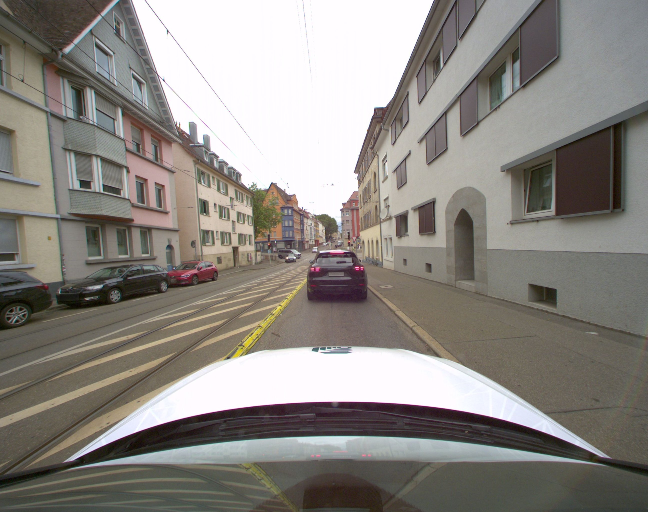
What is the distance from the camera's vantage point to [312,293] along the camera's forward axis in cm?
752

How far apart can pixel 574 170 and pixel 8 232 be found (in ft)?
56.6

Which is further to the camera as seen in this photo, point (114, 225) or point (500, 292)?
point (114, 225)

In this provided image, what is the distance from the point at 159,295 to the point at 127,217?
6.26m

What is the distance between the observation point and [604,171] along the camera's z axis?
3.67 meters

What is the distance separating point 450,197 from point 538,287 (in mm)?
4122

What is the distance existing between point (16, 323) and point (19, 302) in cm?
58

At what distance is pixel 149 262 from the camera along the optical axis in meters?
16.1

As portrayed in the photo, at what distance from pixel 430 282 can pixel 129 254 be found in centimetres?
1709

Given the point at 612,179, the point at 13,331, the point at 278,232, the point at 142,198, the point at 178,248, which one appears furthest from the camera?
the point at 278,232

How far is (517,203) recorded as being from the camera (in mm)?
5714

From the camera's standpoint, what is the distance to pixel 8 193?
9149mm

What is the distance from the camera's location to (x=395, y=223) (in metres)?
15.8

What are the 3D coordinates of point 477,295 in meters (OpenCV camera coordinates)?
(4.21, 1.14, 6.84)

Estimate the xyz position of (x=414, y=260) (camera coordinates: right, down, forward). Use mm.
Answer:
(4404, 301, 12397)

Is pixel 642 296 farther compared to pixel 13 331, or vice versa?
pixel 13 331

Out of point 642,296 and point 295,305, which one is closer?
point 642,296

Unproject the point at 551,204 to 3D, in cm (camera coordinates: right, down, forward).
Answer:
(423, -94, 459)

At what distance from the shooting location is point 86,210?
11.7 meters

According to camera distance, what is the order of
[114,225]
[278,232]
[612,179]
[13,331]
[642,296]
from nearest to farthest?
[642,296] → [612,179] → [13,331] → [114,225] → [278,232]

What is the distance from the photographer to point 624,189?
11.6ft

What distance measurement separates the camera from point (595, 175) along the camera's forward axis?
12.4ft

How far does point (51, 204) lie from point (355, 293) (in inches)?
539
